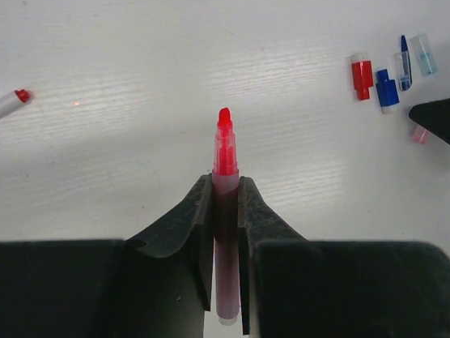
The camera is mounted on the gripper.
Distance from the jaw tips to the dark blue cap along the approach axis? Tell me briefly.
Estimated 13.8 centimeters.
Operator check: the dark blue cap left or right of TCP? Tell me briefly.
Pretty sure it's right.
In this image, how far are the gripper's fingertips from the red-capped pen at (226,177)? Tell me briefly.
2.5 centimeters away.
